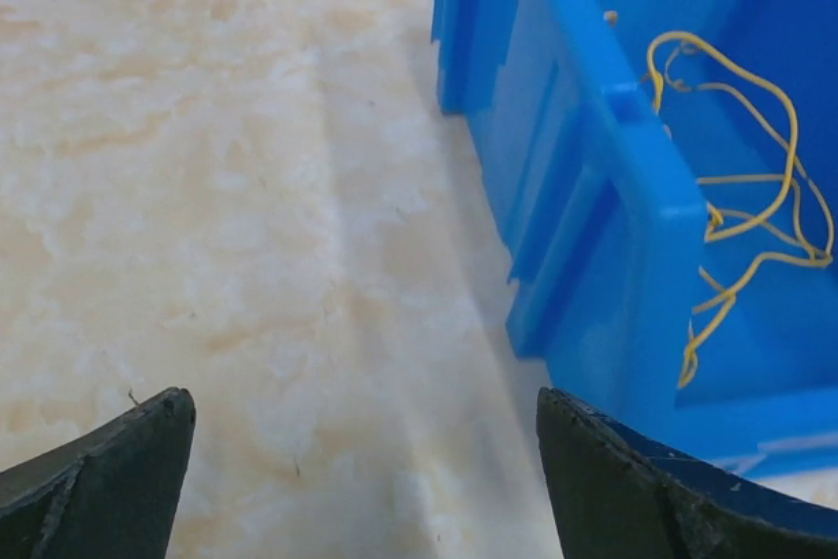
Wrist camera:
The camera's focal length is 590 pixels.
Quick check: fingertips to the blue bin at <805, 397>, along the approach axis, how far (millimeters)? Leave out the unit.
5
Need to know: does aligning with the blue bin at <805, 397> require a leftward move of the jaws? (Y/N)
N
